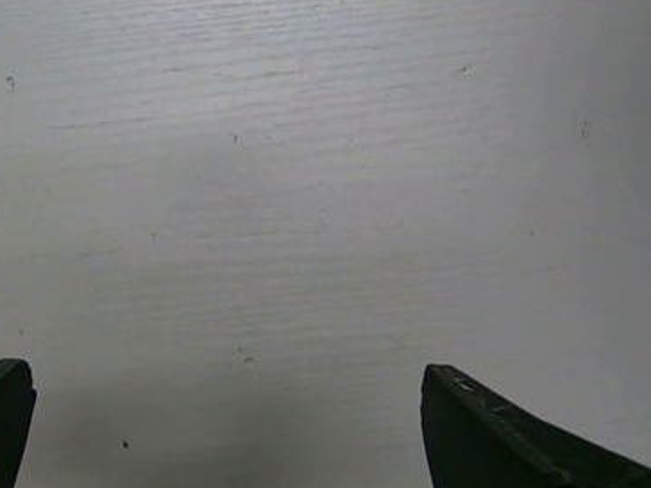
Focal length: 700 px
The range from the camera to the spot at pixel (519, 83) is 10 in.
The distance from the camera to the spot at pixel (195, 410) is 10 in.
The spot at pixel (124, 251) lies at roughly 9 in from the camera.
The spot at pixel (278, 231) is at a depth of 10 in.
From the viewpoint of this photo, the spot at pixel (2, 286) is 9 in away.
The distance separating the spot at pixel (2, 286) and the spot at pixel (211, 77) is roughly 4 in.
